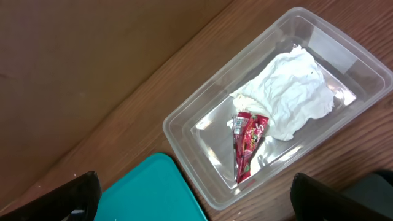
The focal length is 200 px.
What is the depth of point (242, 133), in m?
0.370
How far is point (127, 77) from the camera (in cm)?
50.9
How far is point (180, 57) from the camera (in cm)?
52.4
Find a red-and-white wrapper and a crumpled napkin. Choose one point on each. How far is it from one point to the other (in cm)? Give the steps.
Red-and-white wrapper: at (247, 144), depth ≈ 36.2 cm
Crumpled napkin: at (288, 97), depth ≈ 37.0 cm
Gap across the image ≈ 11.7 cm
Depth gap = 37.0 − 36.2 = 0.8 cm
Straight-line distance = √(gap across the image² + depth gap²) = √(11.7² + 0.8²) = 11.7 cm
